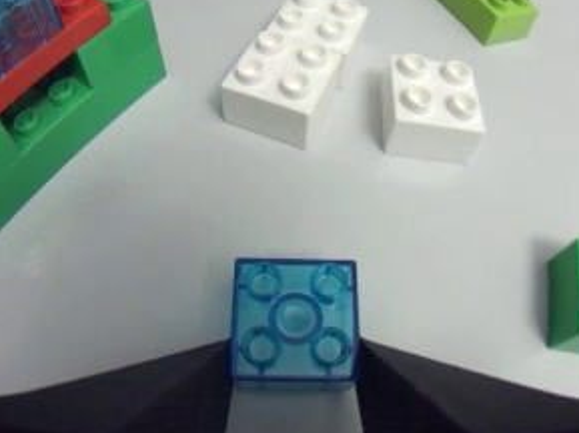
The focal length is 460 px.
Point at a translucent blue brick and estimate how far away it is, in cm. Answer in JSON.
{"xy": [293, 337], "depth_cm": 10.6}
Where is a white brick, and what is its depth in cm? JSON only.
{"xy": [281, 81], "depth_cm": 13.8}
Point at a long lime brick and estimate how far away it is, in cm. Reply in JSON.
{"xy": [493, 7], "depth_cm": 17.4}
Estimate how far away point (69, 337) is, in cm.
12.1
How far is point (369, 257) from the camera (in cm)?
13.8
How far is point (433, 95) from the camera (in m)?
0.144
